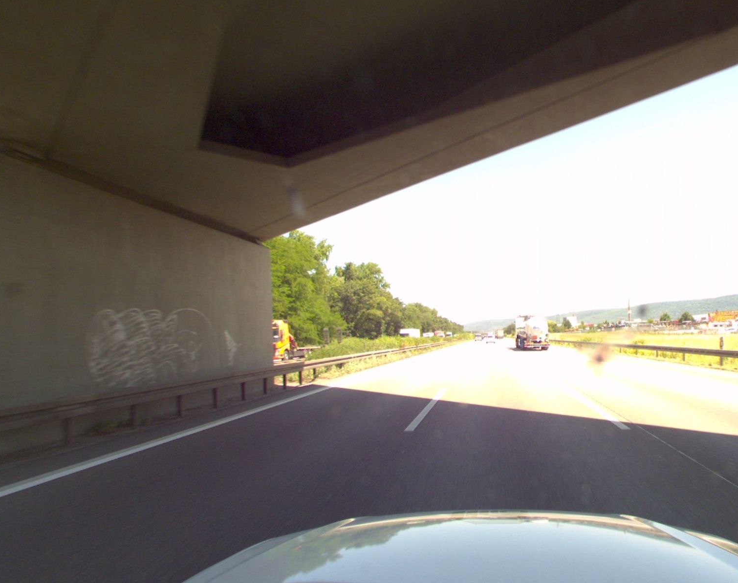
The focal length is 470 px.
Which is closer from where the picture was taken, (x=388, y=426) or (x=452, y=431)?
(x=452, y=431)

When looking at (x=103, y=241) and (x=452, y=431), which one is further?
(x=103, y=241)

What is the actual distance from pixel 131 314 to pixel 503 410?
7.83 m

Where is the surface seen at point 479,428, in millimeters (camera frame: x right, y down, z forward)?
(1781, 2170, 7282)

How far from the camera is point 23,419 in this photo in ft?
24.9

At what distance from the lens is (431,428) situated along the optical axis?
7559 millimetres

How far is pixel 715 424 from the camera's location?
20.9ft

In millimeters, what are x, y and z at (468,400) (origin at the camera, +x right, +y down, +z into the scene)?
(2293, 2465, 10476)

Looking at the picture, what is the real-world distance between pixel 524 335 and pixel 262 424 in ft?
125

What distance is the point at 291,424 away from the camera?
8.72m

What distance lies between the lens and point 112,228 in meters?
10.9

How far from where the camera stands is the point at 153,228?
1202 centimetres

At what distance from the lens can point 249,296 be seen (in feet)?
52.0

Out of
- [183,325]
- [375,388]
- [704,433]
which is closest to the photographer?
[704,433]

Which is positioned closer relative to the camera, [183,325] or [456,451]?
[456,451]

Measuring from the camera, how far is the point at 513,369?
19401 mm

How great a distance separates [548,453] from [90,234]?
360 inches

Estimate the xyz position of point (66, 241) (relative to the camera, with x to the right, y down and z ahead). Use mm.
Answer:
(-5013, -797, 9830)

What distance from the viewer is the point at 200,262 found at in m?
13.6

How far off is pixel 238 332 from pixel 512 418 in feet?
30.8

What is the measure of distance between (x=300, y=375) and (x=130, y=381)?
8.62 meters

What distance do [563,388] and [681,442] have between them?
21.7ft

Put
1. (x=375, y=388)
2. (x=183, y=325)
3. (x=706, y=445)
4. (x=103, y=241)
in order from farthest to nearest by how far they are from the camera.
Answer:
(x=375, y=388) > (x=183, y=325) > (x=103, y=241) > (x=706, y=445)
